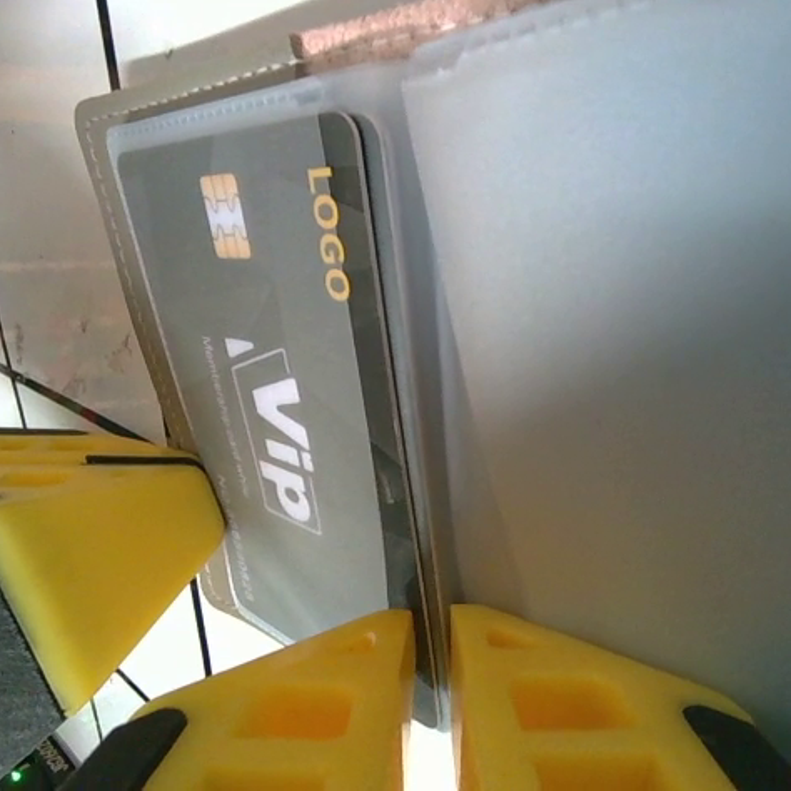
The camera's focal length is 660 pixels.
### With two side-by-side cameras at this spot, which would have the bigger pixel offset between views: the sleeve at 685,406 or the grey VIP card at 276,374?
A. the grey VIP card
B. the sleeve
B

### If the grey VIP card at 276,374 is struck on the side facing away from the sleeve at 685,406, which way does it get knocked from the camera's view, left or right?
A. left
B. right
B

### If the robot exchanged the positions of the grey VIP card at 276,374 and the sleeve at 685,406, would the sleeve at 685,406 appear on the right or left of the grey VIP card at 276,374?
A. right
B. left
B

### If you moved straight from the lens to each object at the same pace, which trip, to the sleeve at 685,406 or the grey VIP card at 276,374, would be slower?
A. the grey VIP card
B. the sleeve
A

